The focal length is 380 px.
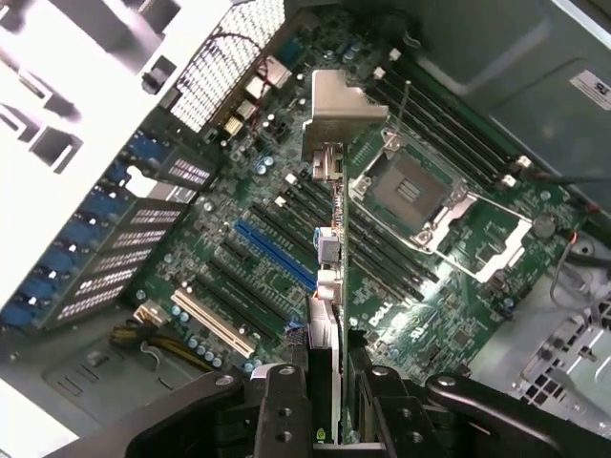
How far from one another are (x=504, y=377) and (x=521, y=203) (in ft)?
0.541

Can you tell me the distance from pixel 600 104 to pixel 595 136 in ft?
0.112

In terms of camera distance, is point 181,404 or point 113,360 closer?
point 181,404

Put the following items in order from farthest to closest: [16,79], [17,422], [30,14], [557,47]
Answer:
[30,14] > [16,79] > [557,47] > [17,422]

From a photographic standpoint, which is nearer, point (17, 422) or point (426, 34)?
point (17, 422)

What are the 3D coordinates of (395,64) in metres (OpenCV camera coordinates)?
(0.078, -0.146, 0.321)

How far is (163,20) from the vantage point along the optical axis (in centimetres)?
31.7

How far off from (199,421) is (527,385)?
363mm

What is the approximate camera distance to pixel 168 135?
23.1 cm

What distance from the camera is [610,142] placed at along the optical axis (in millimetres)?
251

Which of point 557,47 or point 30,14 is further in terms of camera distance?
point 30,14

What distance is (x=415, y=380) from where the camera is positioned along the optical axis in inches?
13.37

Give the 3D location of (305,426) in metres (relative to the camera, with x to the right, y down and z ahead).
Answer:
(0.000, 0.040, 0.078)

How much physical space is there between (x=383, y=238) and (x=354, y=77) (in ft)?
0.470

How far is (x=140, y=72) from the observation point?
0.602 ft

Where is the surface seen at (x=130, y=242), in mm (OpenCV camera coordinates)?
(-124, 7, 267)

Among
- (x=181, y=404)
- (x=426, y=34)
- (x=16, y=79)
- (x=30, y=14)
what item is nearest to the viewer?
(x=181, y=404)

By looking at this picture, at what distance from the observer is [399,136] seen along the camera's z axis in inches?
13.00

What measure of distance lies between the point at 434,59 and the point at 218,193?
0.218m

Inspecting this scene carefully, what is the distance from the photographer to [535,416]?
0.084m

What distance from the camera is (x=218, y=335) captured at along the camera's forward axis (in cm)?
33.7

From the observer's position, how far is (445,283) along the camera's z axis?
0.336 meters
